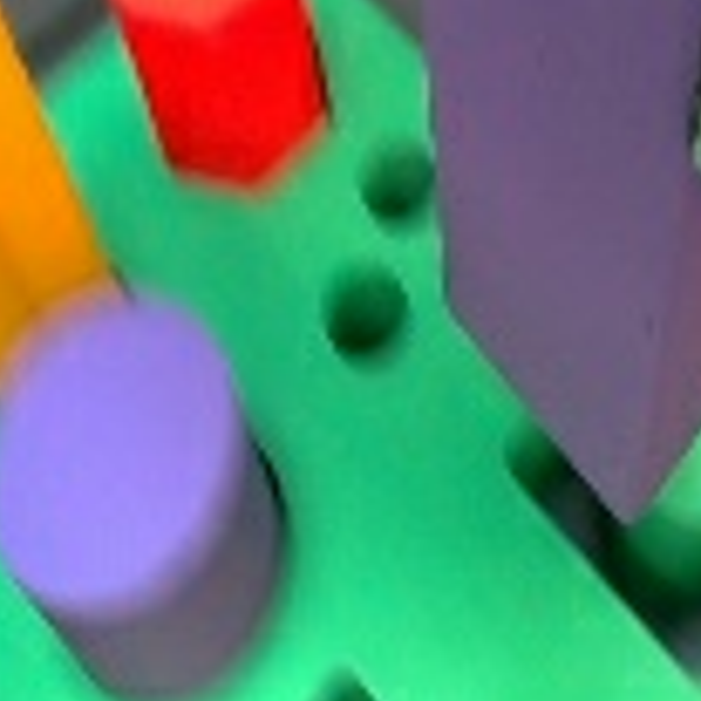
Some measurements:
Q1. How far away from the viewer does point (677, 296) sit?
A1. Estimated at 6.8 inches.

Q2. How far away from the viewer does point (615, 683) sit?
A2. Estimated at 9.3 inches.

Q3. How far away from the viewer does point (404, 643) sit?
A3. Estimated at 9.7 inches.

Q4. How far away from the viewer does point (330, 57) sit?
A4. Estimated at 12.3 inches.

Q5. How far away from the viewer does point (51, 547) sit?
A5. Estimated at 8.3 inches.

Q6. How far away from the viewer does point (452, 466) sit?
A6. Estimated at 10.3 inches.

